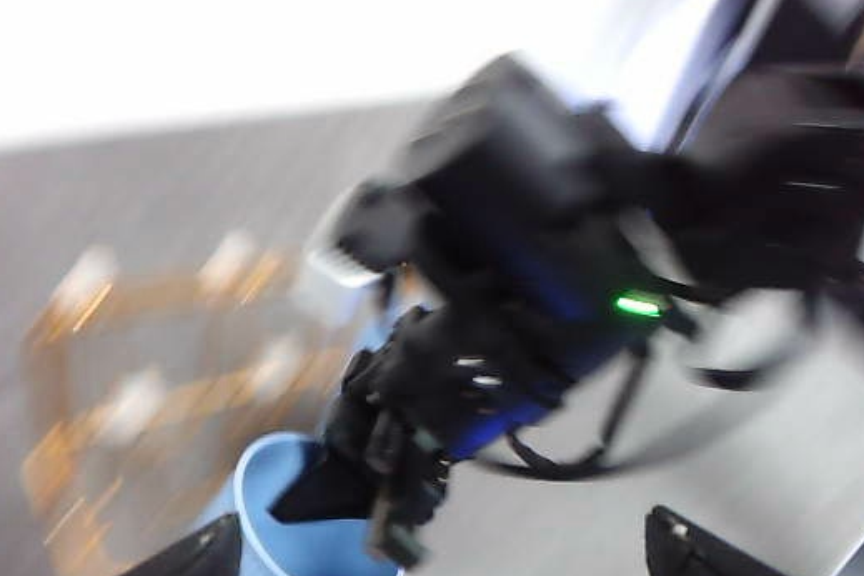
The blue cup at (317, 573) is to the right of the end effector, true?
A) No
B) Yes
A)
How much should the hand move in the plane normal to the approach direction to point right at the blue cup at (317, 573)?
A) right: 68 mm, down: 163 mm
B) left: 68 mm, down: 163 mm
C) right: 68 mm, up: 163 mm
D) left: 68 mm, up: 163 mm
B)
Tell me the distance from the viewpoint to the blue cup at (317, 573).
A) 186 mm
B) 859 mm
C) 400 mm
C)
